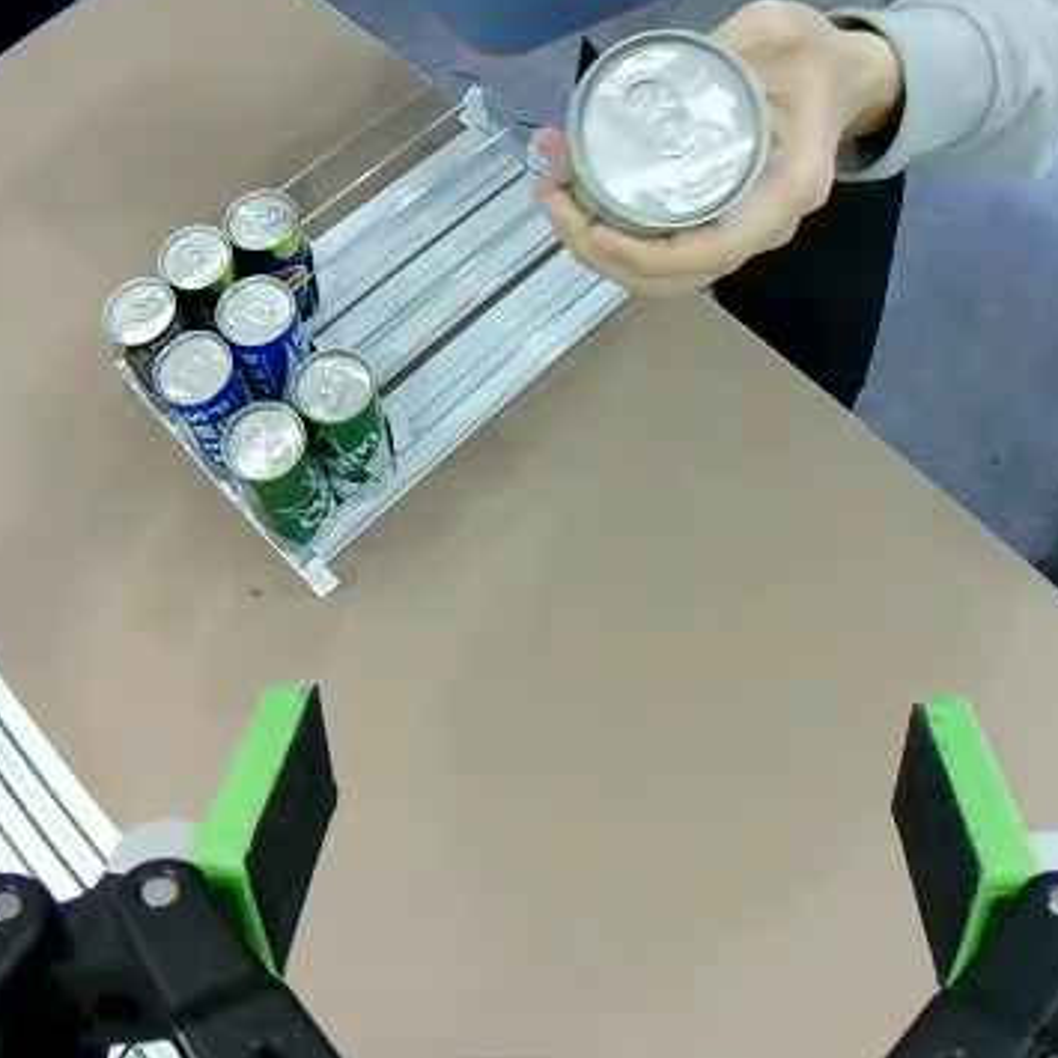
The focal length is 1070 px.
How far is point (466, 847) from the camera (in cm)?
65.8
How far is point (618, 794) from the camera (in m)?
0.680
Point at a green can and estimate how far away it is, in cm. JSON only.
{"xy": [672, 135], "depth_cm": 35.9}
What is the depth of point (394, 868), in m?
0.648
